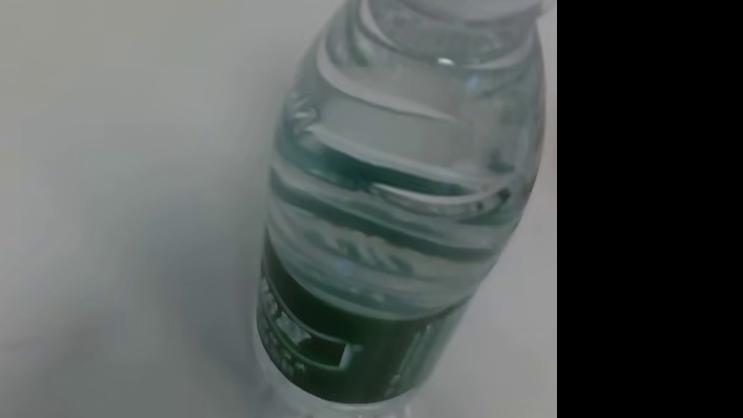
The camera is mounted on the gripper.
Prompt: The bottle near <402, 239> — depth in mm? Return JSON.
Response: {"estimate_mm": 167}

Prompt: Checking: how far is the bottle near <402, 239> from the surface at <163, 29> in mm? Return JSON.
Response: {"estimate_mm": 221}

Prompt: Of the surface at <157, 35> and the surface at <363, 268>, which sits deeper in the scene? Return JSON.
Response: {"estimate": "surface at <157, 35>"}

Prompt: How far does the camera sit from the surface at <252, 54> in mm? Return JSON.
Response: {"estimate_mm": 353}

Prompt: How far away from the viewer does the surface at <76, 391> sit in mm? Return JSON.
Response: {"estimate_mm": 252}

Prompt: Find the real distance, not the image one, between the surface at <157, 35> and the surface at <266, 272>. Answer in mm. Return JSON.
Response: {"estimate_mm": 178}

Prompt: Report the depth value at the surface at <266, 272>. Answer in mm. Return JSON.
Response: {"estimate_mm": 209}

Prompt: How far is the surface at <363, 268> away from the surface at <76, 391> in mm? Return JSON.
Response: {"estimate_mm": 123}

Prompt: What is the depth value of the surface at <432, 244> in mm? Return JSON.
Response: {"estimate_mm": 168}

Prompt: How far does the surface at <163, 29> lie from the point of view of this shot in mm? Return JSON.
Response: {"estimate_mm": 355}

